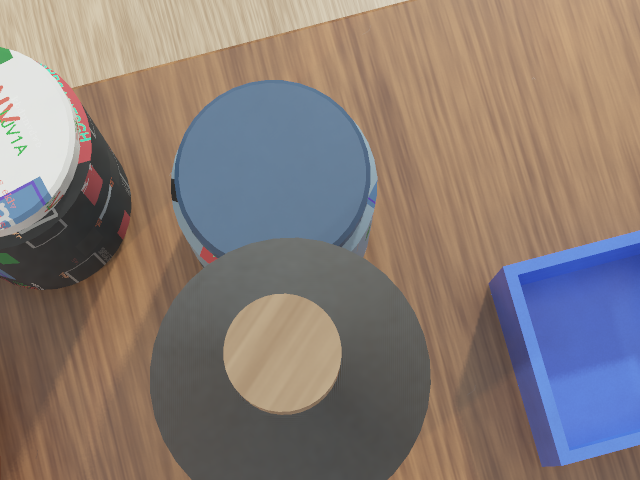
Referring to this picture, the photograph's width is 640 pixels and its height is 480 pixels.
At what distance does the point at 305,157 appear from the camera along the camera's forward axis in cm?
54.1

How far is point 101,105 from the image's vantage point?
66.5 cm

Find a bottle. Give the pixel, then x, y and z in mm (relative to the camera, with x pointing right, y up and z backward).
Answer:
(290, 367), at (-7, -32, -330)

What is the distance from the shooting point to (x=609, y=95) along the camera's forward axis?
665 millimetres

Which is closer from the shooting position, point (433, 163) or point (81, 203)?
point (81, 203)

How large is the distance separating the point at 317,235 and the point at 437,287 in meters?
0.130

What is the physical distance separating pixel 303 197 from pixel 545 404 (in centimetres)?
14.9

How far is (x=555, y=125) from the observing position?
26.07 inches

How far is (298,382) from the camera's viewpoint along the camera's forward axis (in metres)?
0.329

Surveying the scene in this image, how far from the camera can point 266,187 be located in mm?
539

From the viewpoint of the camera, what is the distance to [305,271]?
0.386m

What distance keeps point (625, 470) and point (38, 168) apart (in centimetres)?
31.6

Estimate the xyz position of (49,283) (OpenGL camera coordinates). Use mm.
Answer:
(-129, -21, -624)

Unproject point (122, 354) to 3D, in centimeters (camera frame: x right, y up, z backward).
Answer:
(-9.7, -5.6, -64.2)

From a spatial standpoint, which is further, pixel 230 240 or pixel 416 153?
pixel 416 153

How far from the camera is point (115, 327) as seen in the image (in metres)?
0.644

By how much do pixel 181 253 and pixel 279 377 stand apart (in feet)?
1.076
